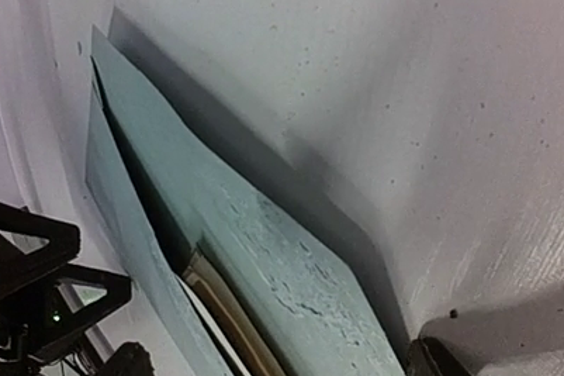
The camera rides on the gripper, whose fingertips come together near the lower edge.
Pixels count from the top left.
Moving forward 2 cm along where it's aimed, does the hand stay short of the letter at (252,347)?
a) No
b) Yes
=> b
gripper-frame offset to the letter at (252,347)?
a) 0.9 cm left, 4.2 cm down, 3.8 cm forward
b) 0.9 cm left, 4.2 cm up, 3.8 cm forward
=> a
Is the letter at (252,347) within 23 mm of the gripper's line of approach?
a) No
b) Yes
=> a
